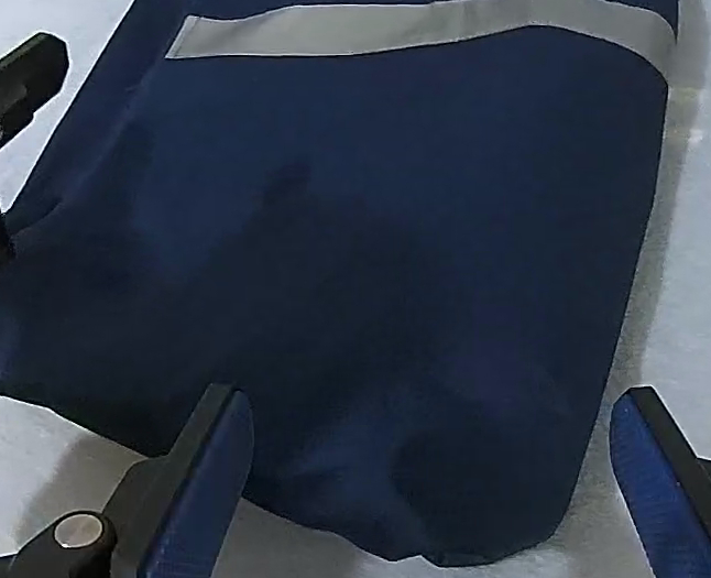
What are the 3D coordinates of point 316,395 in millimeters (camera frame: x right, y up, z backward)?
(-12, -31, -196)

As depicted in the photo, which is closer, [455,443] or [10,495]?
[455,443]

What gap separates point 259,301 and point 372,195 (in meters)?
0.049

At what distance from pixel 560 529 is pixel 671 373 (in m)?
0.061

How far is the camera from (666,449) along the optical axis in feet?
0.311

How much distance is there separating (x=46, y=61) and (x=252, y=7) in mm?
141

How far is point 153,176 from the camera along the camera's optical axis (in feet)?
0.832

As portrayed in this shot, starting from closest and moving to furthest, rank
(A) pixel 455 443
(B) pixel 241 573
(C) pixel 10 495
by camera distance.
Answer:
(A) pixel 455 443 < (B) pixel 241 573 < (C) pixel 10 495

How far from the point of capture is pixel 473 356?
18.4cm

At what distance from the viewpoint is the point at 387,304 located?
19.8 cm

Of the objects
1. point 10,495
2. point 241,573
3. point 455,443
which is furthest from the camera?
point 10,495

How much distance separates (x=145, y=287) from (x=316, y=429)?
0.271ft

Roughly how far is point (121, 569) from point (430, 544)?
12.3 cm

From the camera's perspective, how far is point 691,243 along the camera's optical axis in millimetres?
214

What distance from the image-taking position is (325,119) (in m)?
0.234

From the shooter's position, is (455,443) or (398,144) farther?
(398,144)

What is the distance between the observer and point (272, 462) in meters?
0.198

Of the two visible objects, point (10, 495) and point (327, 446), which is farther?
point (10, 495)

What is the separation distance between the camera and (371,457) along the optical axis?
186 mm

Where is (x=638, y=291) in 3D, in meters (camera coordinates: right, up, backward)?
(0.095, -0.002, -0.214)

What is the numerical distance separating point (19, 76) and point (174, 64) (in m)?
0.137

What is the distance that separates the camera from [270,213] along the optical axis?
0.225m

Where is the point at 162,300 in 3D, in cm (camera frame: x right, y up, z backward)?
(-6.6, -0.5, -22.6)
